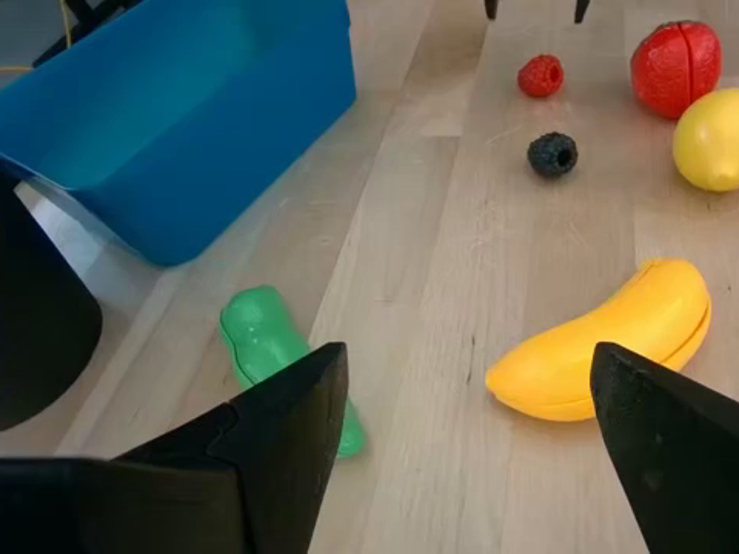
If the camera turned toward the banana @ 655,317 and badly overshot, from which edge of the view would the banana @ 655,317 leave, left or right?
left

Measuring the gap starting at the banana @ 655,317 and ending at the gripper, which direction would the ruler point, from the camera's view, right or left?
left

